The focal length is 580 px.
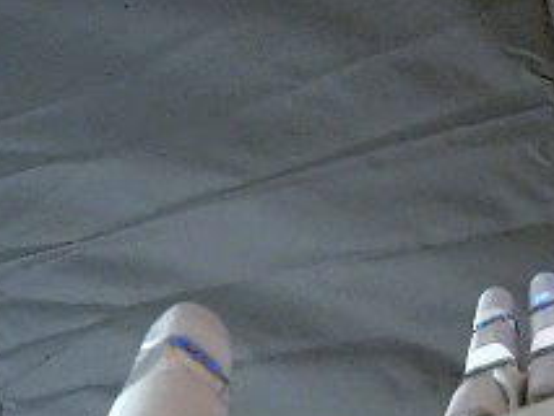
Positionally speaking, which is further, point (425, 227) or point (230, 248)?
point (230, 248)

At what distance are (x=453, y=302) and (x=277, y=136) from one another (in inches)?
10.42

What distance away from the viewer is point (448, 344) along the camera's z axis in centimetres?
58.1

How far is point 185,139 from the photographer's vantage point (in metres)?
0.75

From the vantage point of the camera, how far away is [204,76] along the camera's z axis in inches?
29.19

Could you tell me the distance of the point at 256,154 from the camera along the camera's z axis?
70.3cm

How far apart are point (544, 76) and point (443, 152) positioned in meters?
0.13

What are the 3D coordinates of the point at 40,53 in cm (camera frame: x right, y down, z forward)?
(-26.8, -17.1, 85.4)

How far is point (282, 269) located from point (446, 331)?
7.78 inches

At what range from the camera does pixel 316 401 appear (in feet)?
2.13

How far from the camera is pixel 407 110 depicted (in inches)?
24.32

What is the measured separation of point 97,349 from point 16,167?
235 mm

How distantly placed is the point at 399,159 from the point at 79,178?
15.84 inches

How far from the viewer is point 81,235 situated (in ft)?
2.65

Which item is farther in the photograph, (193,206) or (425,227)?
(193,206)

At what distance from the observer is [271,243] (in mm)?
687

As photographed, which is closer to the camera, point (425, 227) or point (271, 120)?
point (425, 227)

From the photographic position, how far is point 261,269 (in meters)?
0.69

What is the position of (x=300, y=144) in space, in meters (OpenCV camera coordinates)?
(0.031, -0.065, 0.677)

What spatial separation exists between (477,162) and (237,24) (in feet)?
1.04

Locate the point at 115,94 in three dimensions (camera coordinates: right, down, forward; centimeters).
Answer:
(-17.5, -12.1, 79.8)
